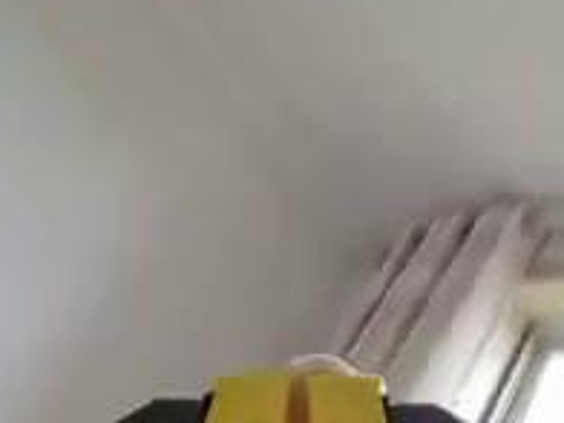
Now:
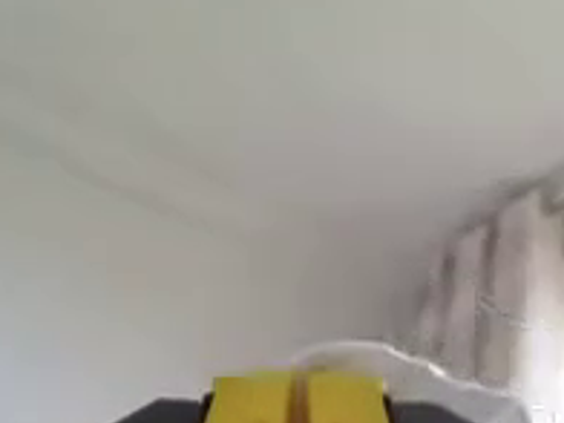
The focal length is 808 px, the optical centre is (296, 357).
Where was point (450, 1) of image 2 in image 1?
[525, 7]
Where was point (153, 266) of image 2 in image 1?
[156, 122]
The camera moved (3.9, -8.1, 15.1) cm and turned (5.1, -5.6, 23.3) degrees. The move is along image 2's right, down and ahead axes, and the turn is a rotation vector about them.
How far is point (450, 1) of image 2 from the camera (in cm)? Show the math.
Same point in image 1: (525, 7)
Lens distortion: too large to triangulate
Depth by eye ≈ 286.8 cm
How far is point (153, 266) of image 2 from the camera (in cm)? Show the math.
Same point in image 1: (156, 122)
Lens distortion: too large to triangulate
Depth by eye ≈ 375.4 cm
